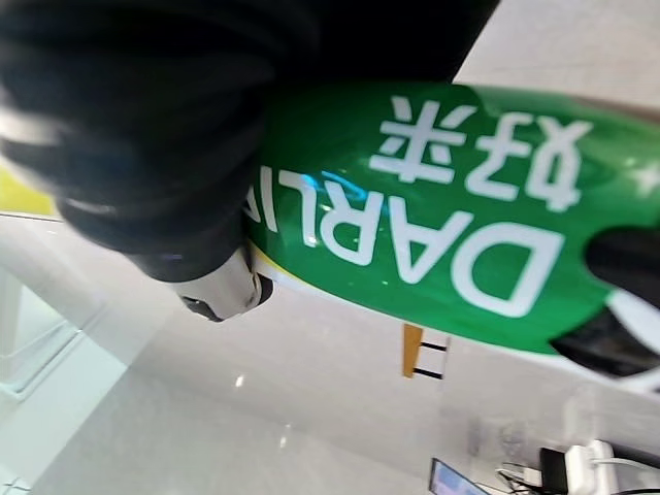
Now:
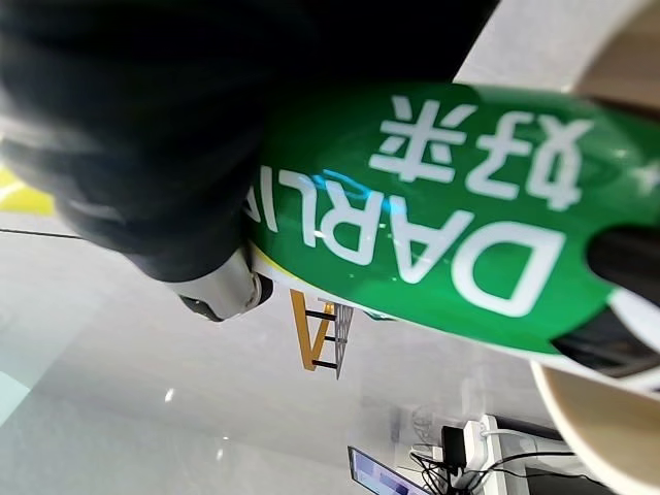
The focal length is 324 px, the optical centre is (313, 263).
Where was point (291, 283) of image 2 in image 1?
on the gripper
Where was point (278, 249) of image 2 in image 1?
on the gripper
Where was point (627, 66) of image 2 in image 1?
out of view
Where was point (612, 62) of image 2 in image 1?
out of view
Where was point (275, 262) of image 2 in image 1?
on the gripper
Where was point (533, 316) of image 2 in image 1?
on the gripper
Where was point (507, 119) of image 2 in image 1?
moved
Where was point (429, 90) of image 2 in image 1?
on the gripper
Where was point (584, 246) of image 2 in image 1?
on the gripper
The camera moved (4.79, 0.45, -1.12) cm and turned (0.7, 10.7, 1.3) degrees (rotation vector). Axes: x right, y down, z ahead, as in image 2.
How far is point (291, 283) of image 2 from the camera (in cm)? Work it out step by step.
Same point in image 1: it moves with the camera, so can't triangulate
Depth ≈ 8.8 cm
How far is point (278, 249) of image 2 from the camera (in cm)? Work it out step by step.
Same point in image 1: it moves with the camera, so can't triangulate
Depth ≈ 9.0 cm
